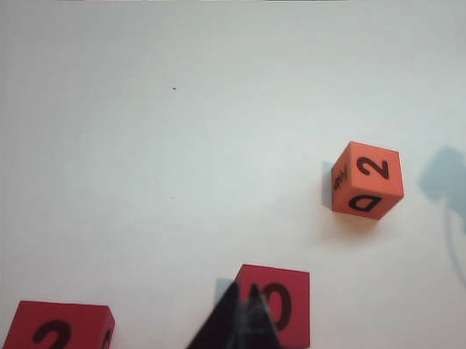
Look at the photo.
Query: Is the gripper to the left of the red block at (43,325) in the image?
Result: No.
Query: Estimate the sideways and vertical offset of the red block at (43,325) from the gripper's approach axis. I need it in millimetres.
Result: Left: 132 millimetres, down: 128 millimetres.
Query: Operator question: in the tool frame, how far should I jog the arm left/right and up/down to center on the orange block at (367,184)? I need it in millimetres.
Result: Right: 83 millimetres, down: 124 millimetres.
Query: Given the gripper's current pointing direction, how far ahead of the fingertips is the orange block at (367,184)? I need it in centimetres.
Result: 22.4 centimetres.
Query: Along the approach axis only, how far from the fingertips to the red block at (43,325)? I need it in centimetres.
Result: 8.5 centimetres.
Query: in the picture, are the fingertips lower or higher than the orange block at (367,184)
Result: Lower.
